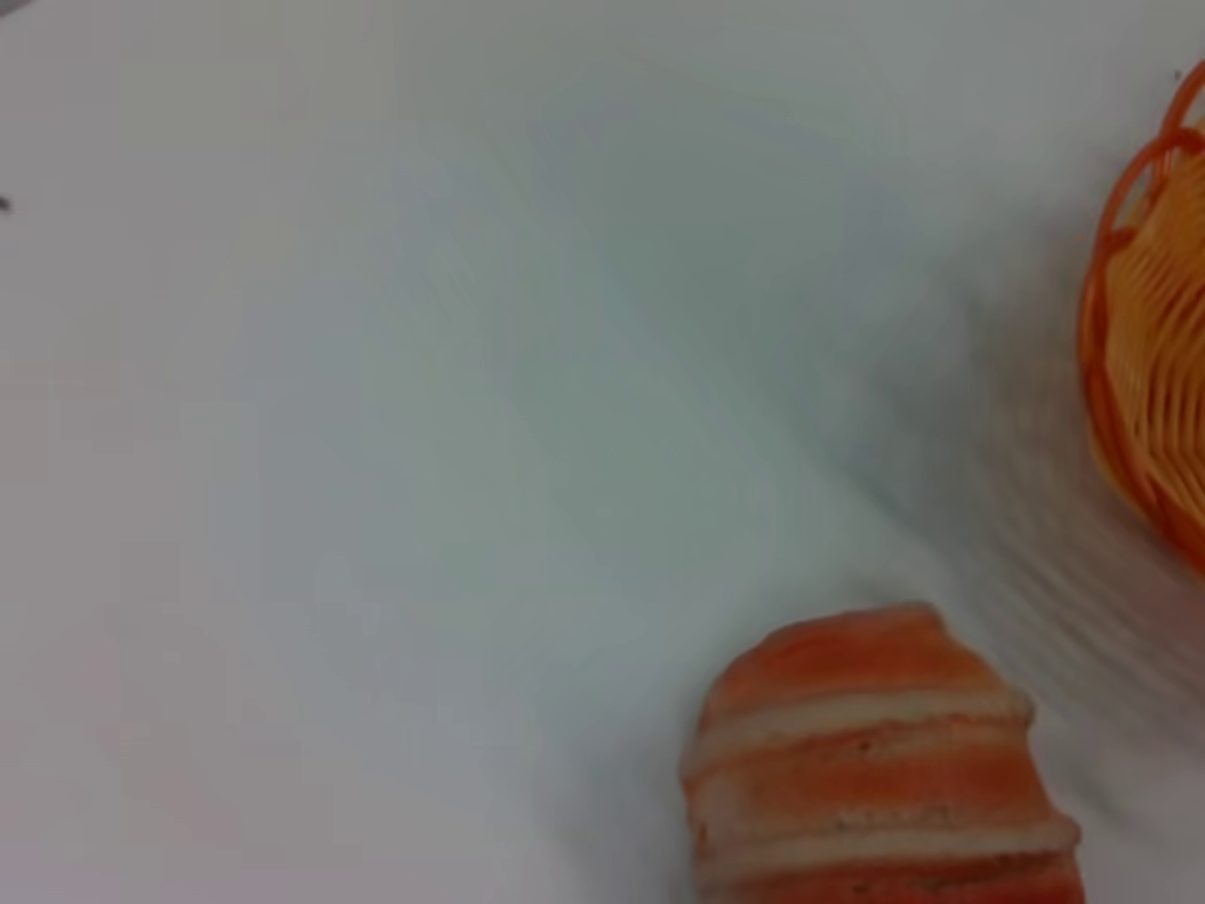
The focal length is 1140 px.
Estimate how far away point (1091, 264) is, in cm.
28.0
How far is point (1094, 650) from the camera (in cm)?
23.8
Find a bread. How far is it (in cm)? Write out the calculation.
Pixel: (876, 756)
Endpoints: (684, 753), (1030, 753)
Span in pixels = 1030 − 684 = 346 px
True span ≈ 5.8 cm
Distance = focal length × true span ÷ span in pixels = 1140 × 5.8 ÷ 346 = 19.1 cm
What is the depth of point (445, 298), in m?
0.276
